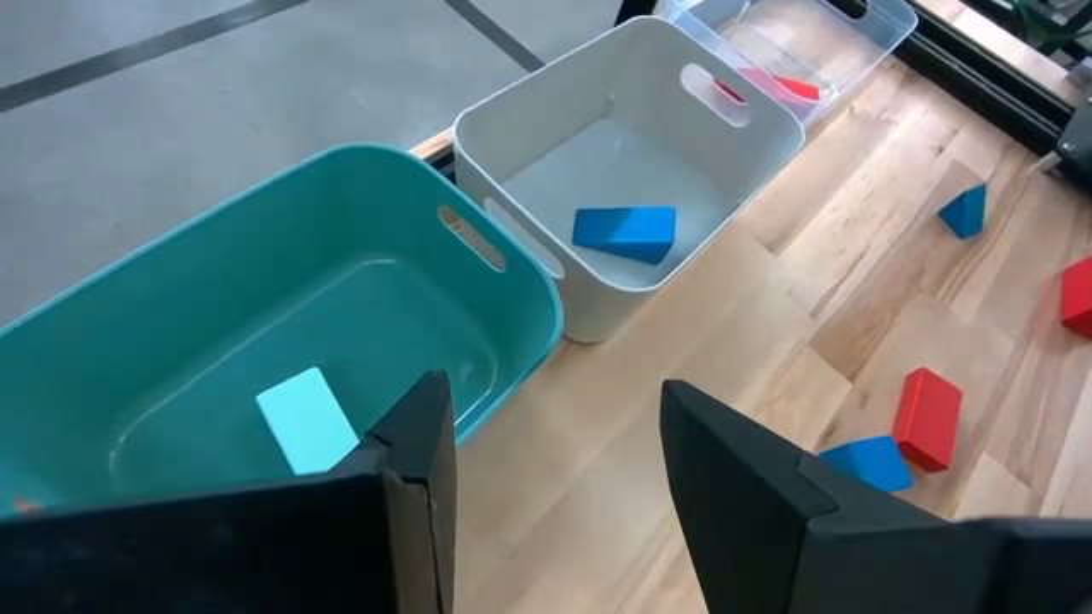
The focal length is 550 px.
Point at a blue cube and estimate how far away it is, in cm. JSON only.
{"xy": [623, 231], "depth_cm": 35.8}
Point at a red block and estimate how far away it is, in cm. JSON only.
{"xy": [927, 418], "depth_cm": 33.9}
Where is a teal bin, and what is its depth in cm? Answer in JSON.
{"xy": [347, 275], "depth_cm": 31.5}
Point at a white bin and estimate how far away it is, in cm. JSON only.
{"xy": [611, 130], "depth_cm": 41.4}
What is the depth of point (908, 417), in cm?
34.1
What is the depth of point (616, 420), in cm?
31.4
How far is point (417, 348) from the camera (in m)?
0.31
